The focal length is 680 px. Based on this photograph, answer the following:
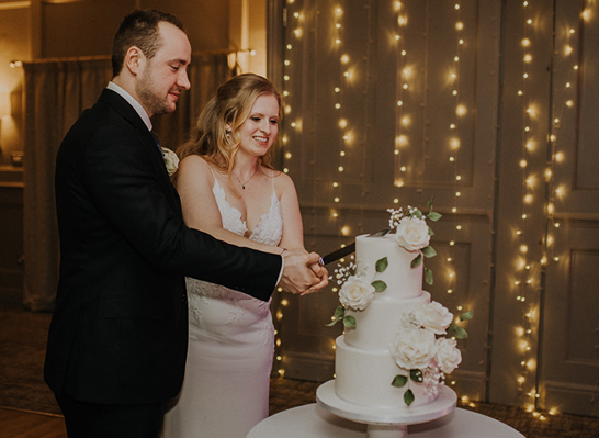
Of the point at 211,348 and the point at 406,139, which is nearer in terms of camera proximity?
the point at 211,348

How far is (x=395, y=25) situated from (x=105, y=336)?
3132 millimetres

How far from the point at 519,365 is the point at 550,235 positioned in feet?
2.62

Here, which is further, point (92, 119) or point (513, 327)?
point (513, 327)

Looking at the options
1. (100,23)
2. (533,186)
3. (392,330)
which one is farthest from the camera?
(100,23)

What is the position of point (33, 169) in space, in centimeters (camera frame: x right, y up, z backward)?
(-258, 48, -663)

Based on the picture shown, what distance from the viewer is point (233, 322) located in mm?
2320

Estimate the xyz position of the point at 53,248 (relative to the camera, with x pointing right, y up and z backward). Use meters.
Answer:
(-2.40, -0.29, -6.64)

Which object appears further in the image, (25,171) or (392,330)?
(25,171)

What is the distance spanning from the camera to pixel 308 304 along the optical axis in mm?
4582

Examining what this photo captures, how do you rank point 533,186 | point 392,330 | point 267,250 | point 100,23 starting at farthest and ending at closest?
point 100,23
point 533,186
point 267,250
point 392,330

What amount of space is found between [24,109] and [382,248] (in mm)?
5813

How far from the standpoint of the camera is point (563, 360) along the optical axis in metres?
3.99

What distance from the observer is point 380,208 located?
4376 millimetres

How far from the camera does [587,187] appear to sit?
3.91 metres

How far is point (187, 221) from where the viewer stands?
234 centimetres

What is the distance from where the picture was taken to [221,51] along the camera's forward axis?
5.66 m

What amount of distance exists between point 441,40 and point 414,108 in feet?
1.43

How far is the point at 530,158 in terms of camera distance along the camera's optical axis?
4004mm

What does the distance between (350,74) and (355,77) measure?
42mm

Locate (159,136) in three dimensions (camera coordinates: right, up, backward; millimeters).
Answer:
(-1207, 709, -5908)

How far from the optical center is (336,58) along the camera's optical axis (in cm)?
444

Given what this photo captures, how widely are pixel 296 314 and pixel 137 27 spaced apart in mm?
2997
